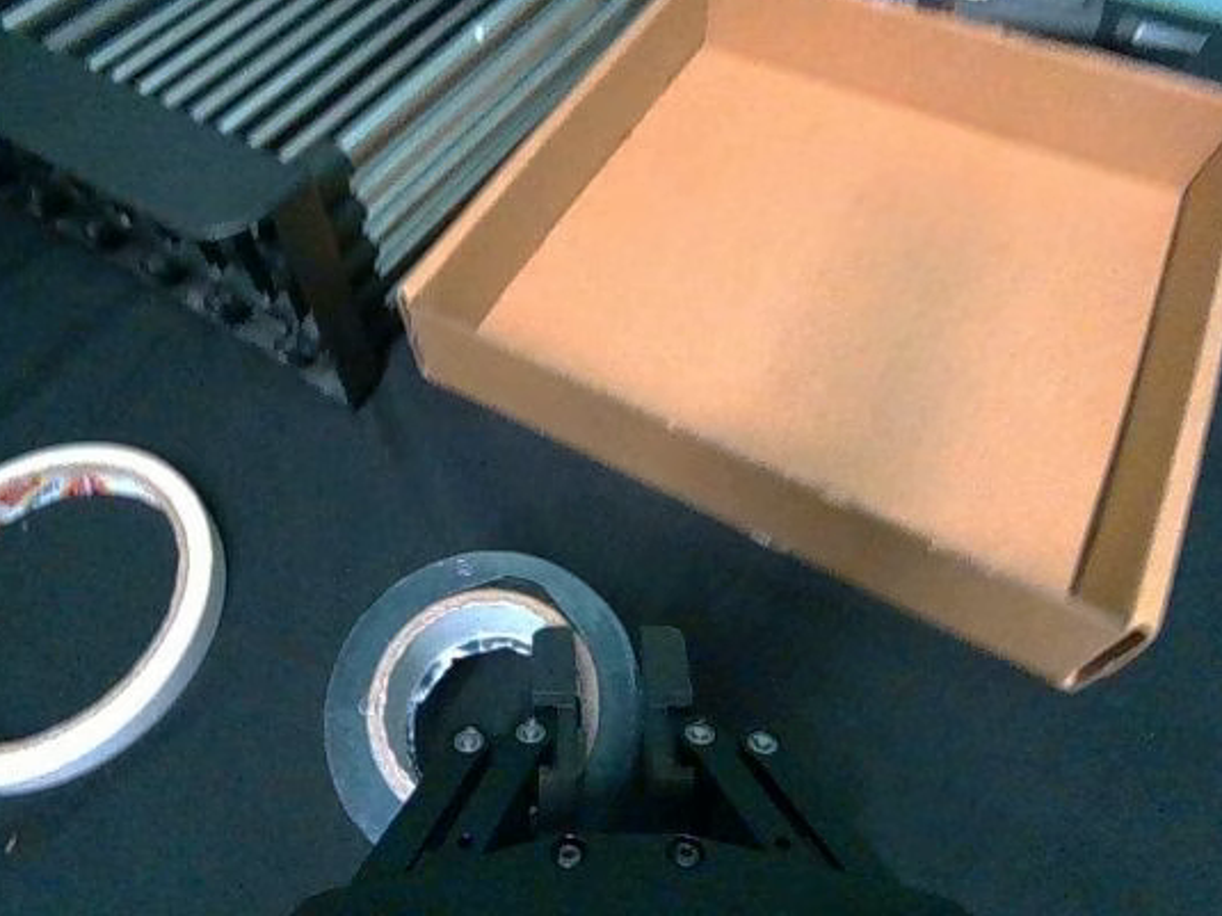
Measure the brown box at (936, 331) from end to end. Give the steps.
Actual size ≈ 20.2 cm
Opposite edges: (474, 206), (1212, 406)
Apparent size = √((1212 - 474)² + (406 - 206)²) = 765 px
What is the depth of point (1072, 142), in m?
0.323
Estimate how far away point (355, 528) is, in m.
0.254
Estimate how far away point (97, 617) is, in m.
0.242
